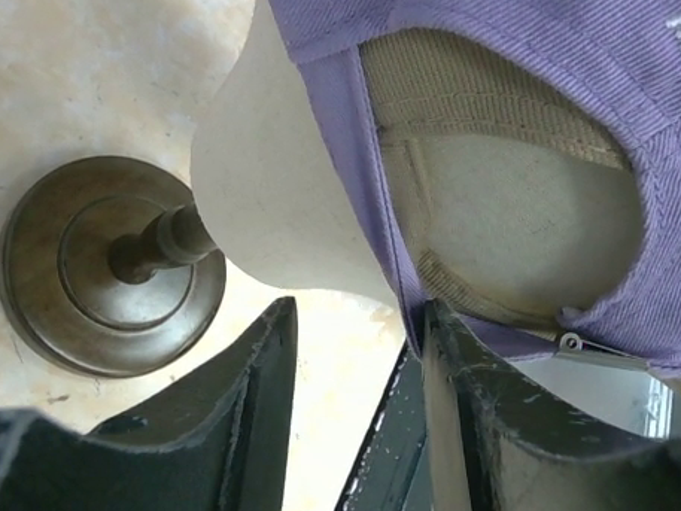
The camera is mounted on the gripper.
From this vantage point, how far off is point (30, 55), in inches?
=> 15.8
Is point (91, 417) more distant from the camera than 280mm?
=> yes
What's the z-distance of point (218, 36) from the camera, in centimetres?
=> 51.2
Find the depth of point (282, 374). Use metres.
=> 0.119
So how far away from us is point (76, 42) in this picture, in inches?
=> 16.8
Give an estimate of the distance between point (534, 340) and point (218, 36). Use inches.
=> 17.7
